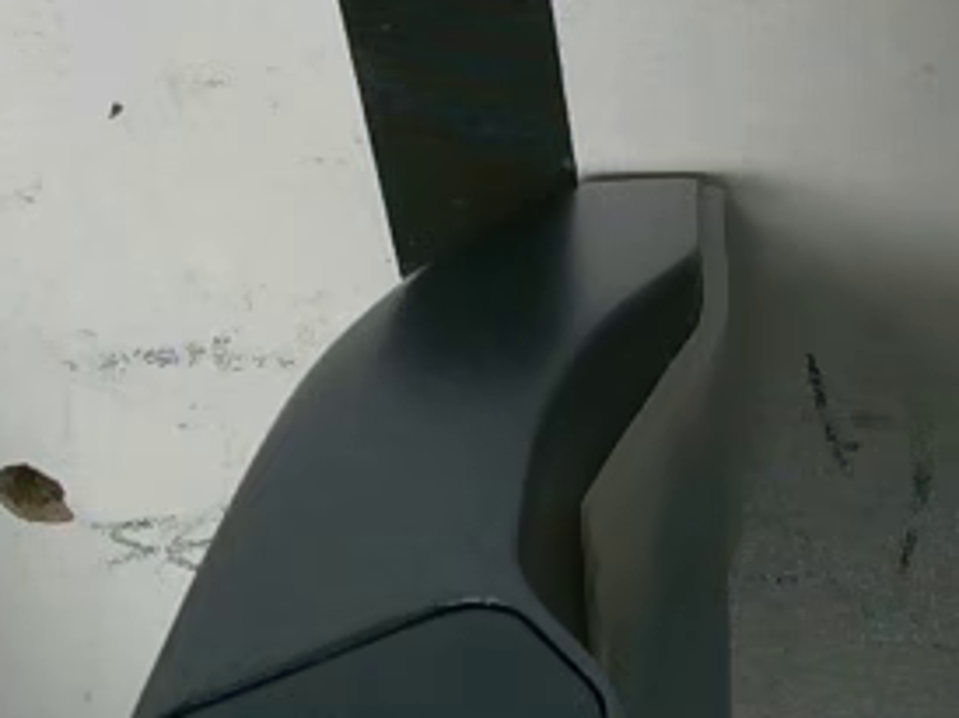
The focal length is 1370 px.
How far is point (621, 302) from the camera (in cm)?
10.0
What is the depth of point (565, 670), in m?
0.07
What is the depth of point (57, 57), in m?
0.13
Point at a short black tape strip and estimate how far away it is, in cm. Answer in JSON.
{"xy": [442, 15], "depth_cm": 12.2}
